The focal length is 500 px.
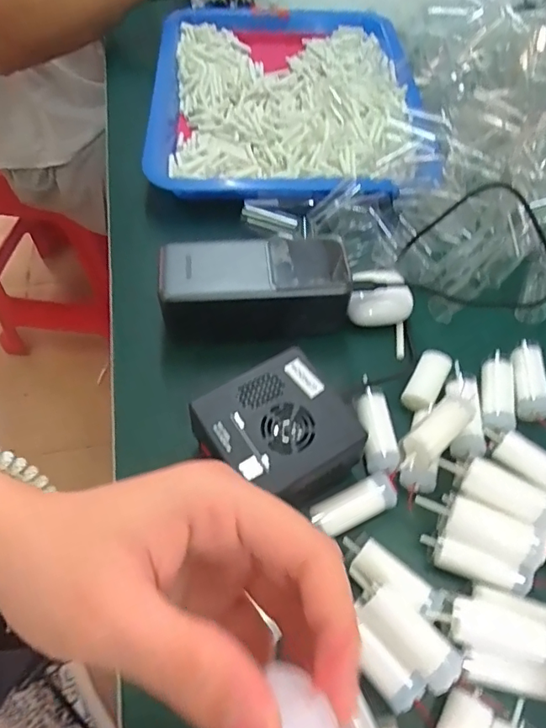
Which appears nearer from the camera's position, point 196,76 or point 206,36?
point 196,76

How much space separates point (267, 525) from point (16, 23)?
28.03 inches

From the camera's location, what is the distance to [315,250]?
1.159 feet

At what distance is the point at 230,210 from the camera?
46.6cm

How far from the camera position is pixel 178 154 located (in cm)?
47.4

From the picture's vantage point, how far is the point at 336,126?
0.47 m

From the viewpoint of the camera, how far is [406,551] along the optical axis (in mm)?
291

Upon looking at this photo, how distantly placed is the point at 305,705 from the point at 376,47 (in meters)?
0.64

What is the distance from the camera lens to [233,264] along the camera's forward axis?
1.135 feet

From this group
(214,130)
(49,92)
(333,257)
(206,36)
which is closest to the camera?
(333,257)

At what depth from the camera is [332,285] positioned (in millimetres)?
338

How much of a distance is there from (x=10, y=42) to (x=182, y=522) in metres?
0.75

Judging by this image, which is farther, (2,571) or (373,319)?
(373,319)

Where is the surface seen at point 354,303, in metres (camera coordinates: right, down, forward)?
(0.059, -0.044, 0.364)

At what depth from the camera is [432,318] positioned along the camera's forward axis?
38.0cm

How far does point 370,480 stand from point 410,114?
0.37 meters

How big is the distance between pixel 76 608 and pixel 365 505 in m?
0.19

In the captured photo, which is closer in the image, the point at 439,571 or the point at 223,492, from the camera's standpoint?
the point at 223,492

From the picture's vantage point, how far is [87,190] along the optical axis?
776 millimetres

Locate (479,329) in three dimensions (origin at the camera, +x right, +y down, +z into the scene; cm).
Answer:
(15.9, -2.7, 38.6)

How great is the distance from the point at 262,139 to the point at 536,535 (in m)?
0.41

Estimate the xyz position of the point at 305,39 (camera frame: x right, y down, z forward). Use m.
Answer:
(0.040, -0.390, 0.606)

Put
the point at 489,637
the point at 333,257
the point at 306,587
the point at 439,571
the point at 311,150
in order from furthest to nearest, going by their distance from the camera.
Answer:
the point at 311,150
the point at 333,257
the point at 439,571
the point at 489,637
the point at 306,587
